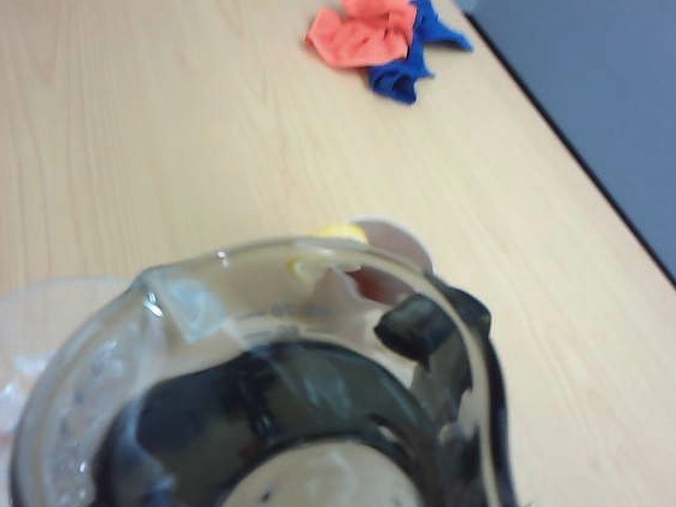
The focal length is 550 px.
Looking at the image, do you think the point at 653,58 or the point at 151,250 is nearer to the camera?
the point at 151,250

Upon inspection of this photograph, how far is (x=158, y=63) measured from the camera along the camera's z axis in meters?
0.564

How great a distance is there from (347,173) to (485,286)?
0.175 metres

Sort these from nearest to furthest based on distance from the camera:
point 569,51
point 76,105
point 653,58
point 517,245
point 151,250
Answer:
1. point 151,250
2. point 76,105
3. point 517,245
4. point 653,58
5. point 569,51

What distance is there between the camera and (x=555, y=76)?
2.048m

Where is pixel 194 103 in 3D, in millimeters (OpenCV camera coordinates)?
(-140, -148, 545)

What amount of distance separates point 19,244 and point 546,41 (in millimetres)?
2132

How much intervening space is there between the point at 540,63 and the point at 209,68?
6.194ft

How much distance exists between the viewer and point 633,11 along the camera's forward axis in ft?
5.577

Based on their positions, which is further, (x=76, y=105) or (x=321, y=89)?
(x=321, y=89)

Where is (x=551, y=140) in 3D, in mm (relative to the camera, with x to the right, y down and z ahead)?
(277, -147, 700)

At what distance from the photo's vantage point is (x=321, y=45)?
0.652m

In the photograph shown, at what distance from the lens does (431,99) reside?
675mm

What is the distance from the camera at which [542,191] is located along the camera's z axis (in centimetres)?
62.8

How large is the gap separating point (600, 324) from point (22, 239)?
499mm

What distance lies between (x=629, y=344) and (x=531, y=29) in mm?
1976

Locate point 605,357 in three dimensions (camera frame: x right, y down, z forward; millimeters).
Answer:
(246, 96, 498)

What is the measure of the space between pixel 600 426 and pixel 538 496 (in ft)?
0.311

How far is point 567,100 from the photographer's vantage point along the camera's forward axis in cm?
200.3

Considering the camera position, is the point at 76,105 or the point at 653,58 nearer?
the point at 76,105

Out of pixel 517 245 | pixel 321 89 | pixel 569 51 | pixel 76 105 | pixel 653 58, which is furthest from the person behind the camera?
pixel 569 51

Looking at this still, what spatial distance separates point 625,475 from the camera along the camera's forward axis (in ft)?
1.410

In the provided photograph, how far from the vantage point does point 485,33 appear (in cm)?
242.8
